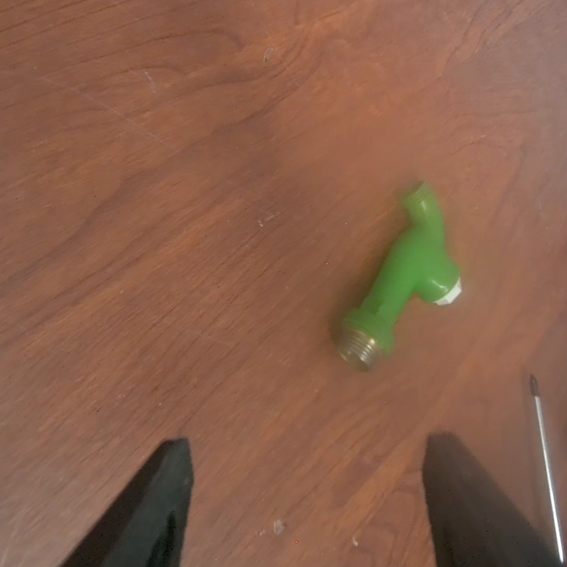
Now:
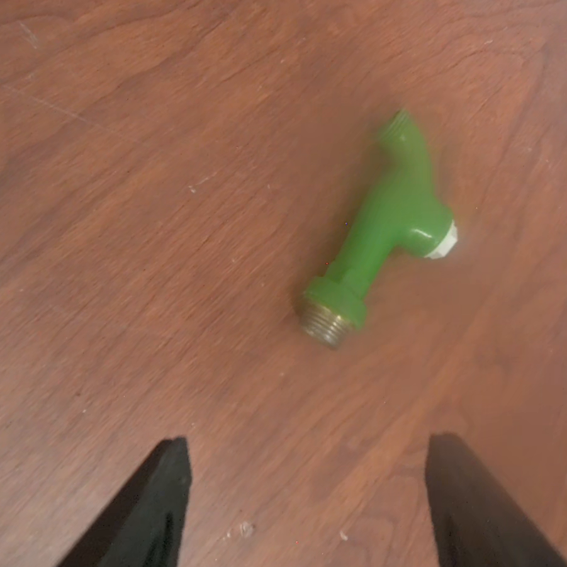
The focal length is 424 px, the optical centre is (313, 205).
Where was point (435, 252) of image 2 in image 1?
[443, 299]
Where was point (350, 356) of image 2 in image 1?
[368, 381]
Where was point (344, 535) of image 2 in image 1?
[355, 541]
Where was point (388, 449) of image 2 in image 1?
[393, 467]
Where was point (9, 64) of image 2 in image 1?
[134, 102]
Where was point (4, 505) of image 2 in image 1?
[85, 483]
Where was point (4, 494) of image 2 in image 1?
[86, 473]
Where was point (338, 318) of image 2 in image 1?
[372, 343]
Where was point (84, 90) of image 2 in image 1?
[187, 131]
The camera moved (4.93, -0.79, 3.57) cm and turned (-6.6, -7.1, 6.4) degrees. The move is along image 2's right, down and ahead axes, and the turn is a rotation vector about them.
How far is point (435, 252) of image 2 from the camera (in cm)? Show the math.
Match in image 1: (443, 299)
Lens distortion: small, but non-square pixels can throw off triangulation
Estimated depth ≈ 19.3 cm
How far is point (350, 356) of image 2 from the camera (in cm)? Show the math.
Match in image 1: (368, 381)
Lens distortion: small, but non-square pixels can throw off triangulation
Estimated depth ≈ 19.4 cm
